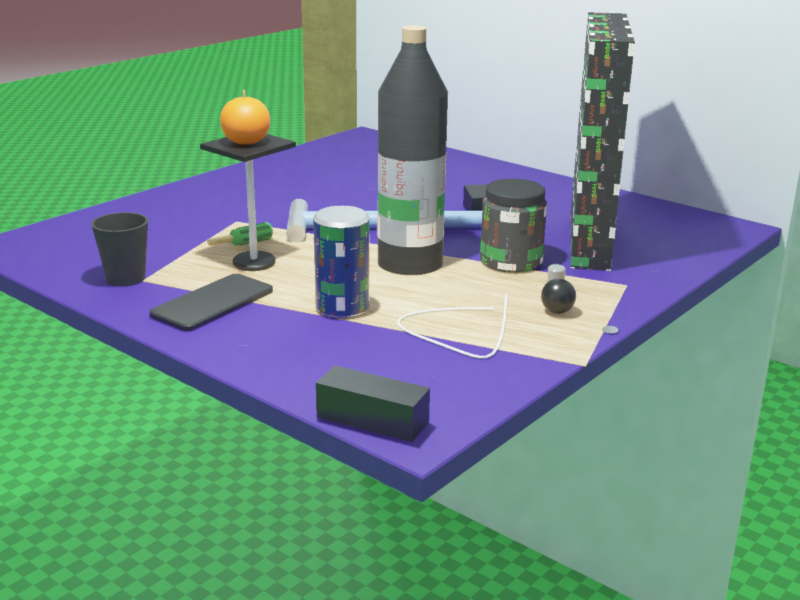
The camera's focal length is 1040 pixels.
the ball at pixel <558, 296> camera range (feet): 4
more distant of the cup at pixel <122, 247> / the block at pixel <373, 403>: cup
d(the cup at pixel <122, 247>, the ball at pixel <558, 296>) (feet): 2
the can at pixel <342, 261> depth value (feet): 4
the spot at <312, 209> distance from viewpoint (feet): 5
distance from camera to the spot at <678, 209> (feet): 5
